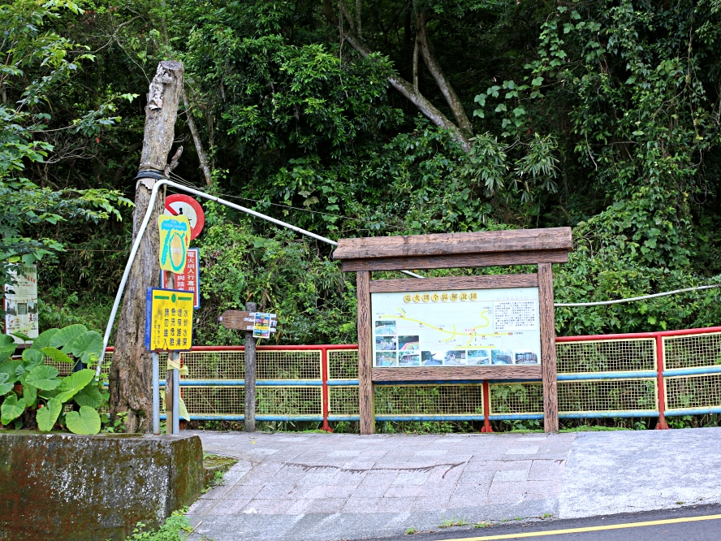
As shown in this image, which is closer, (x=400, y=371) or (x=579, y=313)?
(x=400, y=371)

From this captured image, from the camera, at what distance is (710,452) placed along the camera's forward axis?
24.0 feet

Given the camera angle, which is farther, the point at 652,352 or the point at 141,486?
the point at 652,352

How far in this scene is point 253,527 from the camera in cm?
648

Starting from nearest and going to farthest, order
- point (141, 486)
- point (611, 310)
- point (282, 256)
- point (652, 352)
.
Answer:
point (141, 486), point (652, 352), point (611, 310), point (282, 256)

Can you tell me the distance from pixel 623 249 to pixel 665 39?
173 inches

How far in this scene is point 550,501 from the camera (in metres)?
6.33

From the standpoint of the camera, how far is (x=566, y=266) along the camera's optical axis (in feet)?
40.8

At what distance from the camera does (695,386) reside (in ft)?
29.4

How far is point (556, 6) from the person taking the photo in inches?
583

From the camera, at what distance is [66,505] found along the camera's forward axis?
687 cm

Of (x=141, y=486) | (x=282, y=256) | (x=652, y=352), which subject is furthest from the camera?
(x=282, y=256)

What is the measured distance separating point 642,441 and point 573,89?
8588 millimetres

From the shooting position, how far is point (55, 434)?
7156 millimetres

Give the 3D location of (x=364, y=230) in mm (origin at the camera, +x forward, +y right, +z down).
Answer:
(14953, 78, -849)

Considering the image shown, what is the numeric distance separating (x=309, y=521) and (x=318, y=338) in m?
5.87

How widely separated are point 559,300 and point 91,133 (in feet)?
24.6

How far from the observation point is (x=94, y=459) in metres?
6.95

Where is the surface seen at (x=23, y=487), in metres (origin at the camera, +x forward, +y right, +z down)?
(7.05, -3.33, 2.15)

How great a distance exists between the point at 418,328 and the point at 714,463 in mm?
3907

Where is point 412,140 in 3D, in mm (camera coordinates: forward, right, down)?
(15689, 1162, -2872)

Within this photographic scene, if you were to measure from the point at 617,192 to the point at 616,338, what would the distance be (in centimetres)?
546

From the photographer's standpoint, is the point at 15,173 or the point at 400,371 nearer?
the point at 400,371
